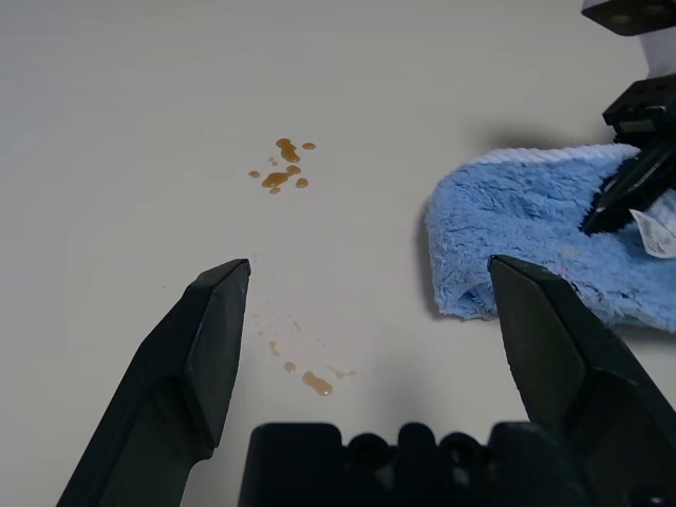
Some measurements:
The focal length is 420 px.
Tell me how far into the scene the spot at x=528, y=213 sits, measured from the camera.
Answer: 0.238 m
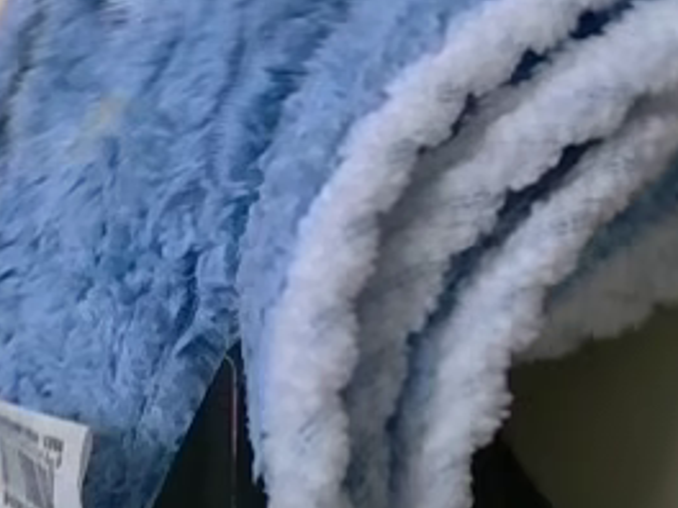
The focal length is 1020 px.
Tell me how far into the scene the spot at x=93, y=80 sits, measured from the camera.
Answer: 0.135 m
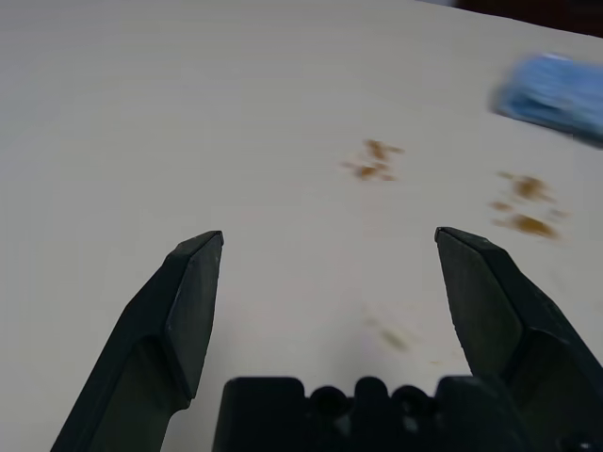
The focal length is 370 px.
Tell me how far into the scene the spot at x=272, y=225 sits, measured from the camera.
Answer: 0.253 m
